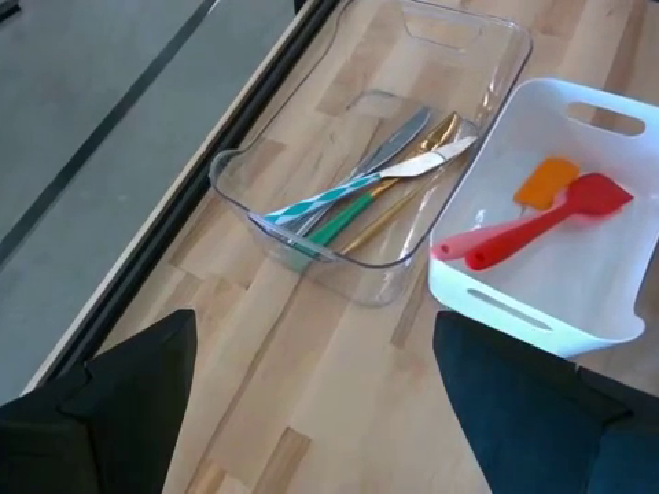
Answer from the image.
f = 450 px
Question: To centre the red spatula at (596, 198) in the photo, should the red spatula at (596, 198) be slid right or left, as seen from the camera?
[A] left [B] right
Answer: [A]

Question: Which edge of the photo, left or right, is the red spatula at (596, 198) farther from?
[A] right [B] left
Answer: [B]

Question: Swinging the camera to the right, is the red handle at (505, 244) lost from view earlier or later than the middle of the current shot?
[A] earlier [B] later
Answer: [B]

